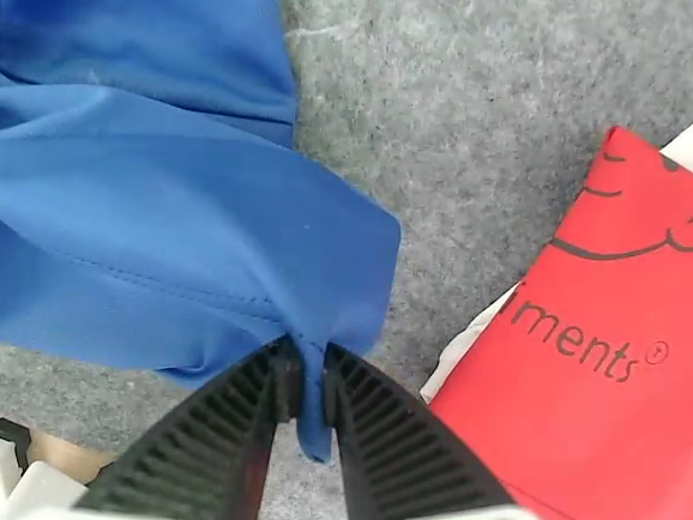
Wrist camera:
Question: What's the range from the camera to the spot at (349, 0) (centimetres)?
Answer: ~20.6 centimetres

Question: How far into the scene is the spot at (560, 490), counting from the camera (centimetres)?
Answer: ~23.4 centimetres

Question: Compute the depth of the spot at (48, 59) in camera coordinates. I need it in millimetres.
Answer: ~193 millimetres

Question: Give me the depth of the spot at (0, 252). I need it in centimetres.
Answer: ~18.5 centimetres

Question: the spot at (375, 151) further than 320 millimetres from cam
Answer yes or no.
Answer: no

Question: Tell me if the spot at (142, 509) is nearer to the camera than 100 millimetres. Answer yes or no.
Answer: yes

